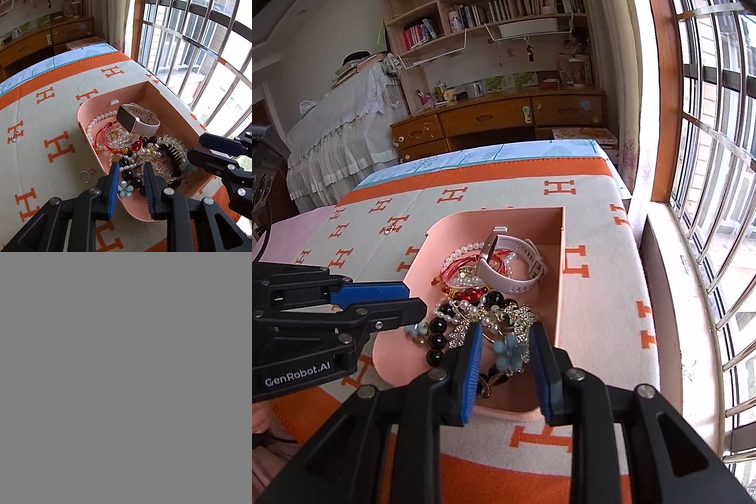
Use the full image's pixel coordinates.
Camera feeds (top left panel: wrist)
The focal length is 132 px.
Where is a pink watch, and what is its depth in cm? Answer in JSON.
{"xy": [138, 120], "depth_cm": 16.6}
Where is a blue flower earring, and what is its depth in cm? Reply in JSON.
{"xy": [126, 190], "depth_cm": 14.6}
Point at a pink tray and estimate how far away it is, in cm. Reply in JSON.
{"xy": [151, 94], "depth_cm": 21.7}
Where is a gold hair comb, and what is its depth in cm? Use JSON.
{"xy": [181, 149], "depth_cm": 17.1}
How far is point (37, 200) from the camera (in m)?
0.135
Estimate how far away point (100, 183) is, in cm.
9.1
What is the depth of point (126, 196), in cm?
15.1
